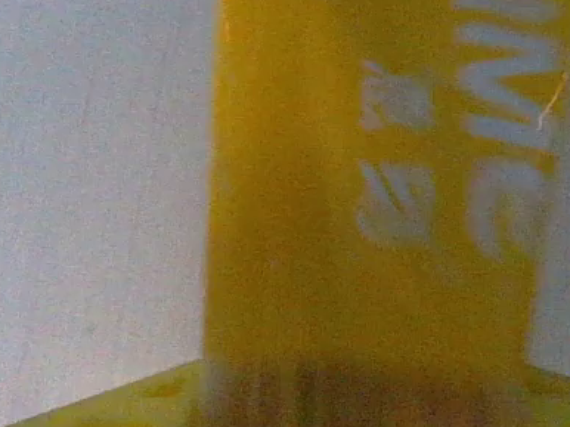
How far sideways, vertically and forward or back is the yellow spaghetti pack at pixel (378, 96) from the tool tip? Right: 0.3 inches, up: 1.1 inches, forward: 2.4 inches
